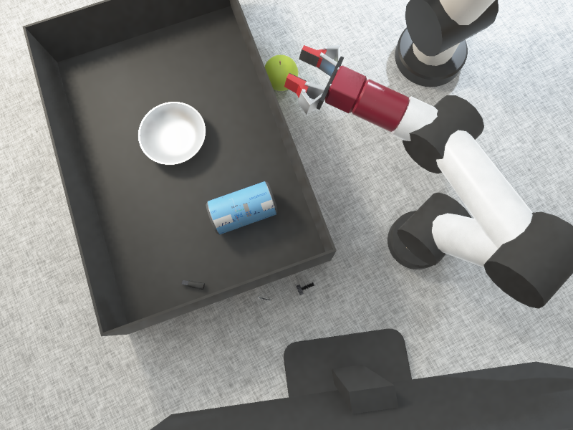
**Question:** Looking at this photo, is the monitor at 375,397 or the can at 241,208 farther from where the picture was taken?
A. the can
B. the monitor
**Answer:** A

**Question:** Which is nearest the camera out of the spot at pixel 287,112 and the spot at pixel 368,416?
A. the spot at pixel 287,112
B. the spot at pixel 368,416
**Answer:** B

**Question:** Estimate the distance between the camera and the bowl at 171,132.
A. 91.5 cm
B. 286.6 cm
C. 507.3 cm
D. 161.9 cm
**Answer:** A

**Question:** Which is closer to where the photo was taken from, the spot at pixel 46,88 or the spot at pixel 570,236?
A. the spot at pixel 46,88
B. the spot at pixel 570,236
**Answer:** B

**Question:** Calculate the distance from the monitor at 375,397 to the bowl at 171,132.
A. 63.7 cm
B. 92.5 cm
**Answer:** A

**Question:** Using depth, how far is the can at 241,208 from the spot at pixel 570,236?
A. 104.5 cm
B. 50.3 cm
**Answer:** B

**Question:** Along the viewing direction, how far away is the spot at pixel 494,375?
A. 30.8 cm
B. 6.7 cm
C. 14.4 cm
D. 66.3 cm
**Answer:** D

